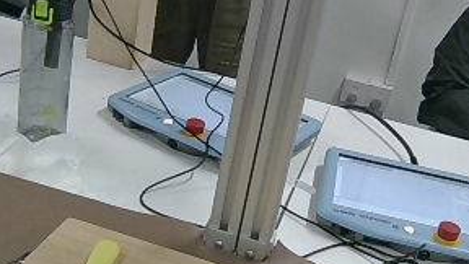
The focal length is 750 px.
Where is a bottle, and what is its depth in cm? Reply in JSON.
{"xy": [48, 31], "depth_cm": 99.9}
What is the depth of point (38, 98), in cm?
105.4
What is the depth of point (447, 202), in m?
1.102
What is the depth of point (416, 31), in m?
2.570
